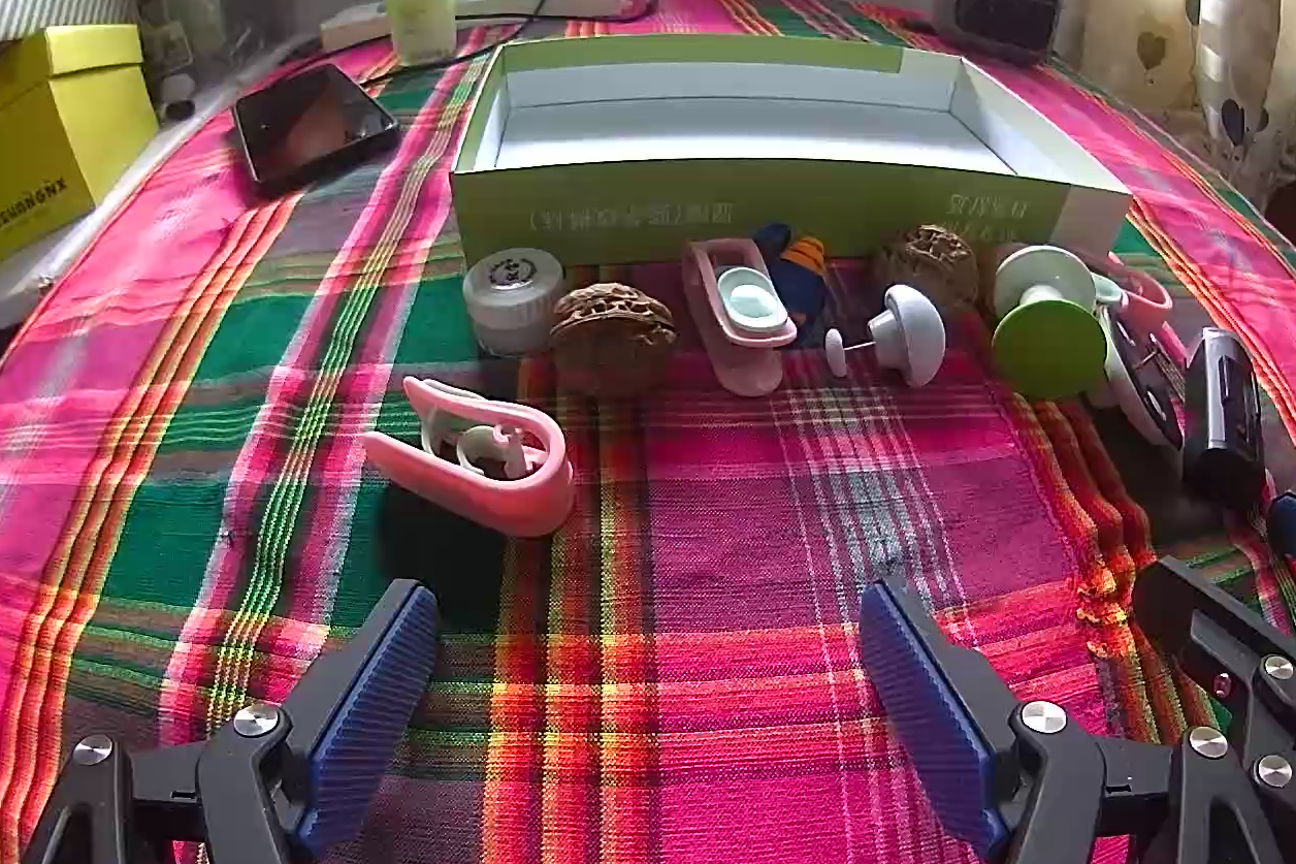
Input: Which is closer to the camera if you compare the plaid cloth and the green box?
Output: plaid cloth
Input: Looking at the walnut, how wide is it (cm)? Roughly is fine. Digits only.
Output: 3
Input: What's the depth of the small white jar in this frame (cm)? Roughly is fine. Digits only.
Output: 16
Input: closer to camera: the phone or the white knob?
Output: white knob
